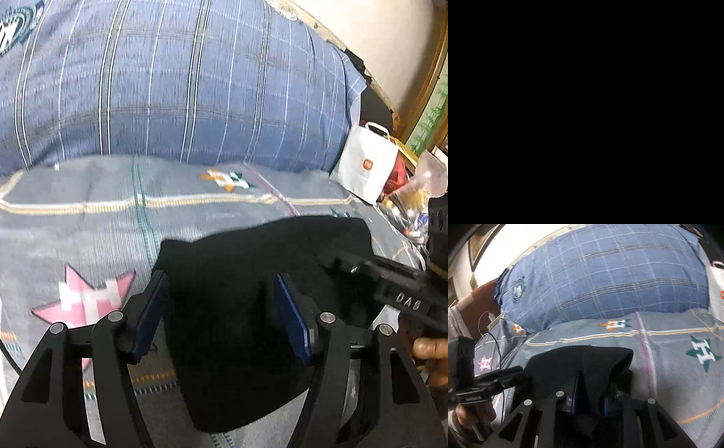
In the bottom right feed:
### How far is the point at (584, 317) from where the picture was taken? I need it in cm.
41.7 centimetres.

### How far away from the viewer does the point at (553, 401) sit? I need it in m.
0.070 metres.

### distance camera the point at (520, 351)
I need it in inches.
15.3 inches.

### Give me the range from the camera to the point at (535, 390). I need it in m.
0.133 metres.

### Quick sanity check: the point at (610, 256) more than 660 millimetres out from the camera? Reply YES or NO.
NO.

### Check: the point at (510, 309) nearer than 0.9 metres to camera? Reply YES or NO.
YES.

